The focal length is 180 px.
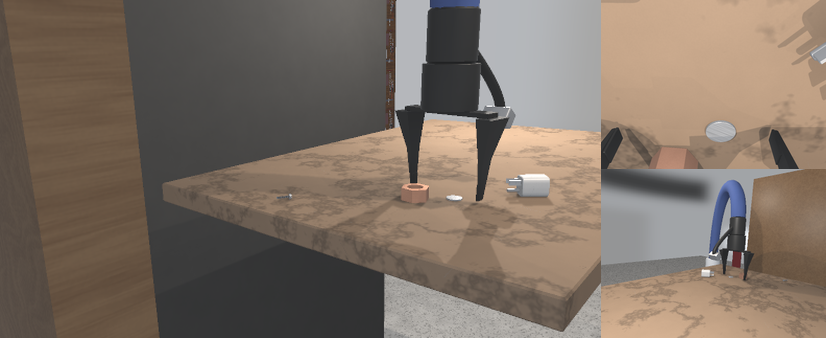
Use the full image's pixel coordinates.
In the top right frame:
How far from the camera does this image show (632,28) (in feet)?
0.28

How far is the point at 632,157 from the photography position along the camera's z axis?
0.477ft

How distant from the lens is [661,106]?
0.11 meters

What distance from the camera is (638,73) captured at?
0.325 feet

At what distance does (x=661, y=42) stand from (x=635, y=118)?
0.194ft

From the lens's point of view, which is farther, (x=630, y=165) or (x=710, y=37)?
(x=630, y=165)

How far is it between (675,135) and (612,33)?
7.7cm

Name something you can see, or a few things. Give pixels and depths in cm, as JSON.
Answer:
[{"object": "coin", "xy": [720, 130], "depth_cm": 12.2}]

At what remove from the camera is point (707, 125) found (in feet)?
0.40

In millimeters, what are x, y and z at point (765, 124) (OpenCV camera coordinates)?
(34, 27, 121)

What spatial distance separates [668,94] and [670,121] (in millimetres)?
23

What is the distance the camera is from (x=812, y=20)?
0.266 ft

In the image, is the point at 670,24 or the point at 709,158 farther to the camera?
the point at 709,158

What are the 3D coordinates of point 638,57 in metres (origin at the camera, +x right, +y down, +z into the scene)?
(-0.038, -0.014, 0.093)

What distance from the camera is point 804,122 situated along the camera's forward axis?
0.12 metres

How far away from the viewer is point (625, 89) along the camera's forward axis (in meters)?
0.11

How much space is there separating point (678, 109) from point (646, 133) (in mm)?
34
